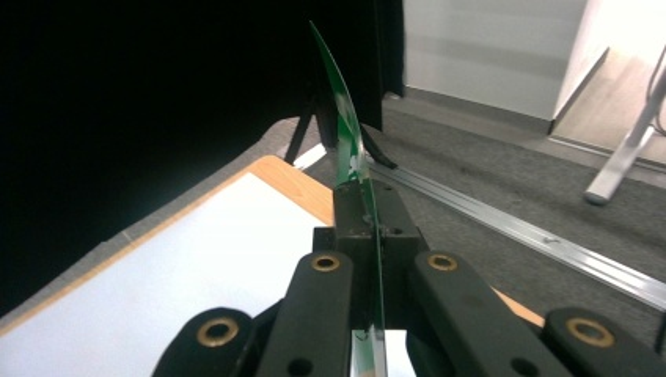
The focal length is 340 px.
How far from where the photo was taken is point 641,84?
1.573 metres

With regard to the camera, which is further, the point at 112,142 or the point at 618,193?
the point at 618,193

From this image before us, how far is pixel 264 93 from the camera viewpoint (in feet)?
4.055

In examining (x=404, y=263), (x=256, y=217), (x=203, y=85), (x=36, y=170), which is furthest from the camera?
(x=203, y=85)

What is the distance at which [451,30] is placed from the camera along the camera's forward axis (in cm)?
146.5

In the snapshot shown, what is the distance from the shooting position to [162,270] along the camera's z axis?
46.9 cm

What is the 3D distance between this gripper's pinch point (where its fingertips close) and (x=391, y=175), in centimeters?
136.4

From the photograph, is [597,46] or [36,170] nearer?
[36,170]

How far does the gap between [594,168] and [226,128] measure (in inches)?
53.19

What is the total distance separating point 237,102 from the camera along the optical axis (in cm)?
114.1

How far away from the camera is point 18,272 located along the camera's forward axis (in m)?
0.812

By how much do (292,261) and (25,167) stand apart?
0.693 m

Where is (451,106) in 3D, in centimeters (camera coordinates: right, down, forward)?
(59.0, -40.7, 168.9)

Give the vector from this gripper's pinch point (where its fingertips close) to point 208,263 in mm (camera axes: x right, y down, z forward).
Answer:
(-179, 96, 354)

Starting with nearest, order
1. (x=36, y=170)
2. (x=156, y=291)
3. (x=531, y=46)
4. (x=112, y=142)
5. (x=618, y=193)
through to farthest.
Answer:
(x=156, y=291), (x=36, y=170), (x=112, y=142), (x=618, y=193), (x=531, y=46)

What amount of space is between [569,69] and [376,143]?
0.805 meters

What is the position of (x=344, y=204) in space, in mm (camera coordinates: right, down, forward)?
(4, 5, 100)

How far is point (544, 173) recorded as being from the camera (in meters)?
1.305

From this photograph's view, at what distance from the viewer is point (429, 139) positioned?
1581 mm

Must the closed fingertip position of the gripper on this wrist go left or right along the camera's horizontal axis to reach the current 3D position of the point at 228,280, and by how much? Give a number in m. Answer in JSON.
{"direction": "left", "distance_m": 0.143}

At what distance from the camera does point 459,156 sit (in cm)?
146.0

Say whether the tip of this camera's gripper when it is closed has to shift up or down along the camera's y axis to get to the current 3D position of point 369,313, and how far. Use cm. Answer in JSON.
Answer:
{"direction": "down", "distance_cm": 2.4}

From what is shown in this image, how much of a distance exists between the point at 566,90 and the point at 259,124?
4.047ft

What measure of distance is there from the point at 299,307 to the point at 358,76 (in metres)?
1.337

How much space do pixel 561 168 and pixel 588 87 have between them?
63.6 cm

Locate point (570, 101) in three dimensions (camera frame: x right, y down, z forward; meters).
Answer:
(1.069, -0.389, 1.518)

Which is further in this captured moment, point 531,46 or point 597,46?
point 597,46
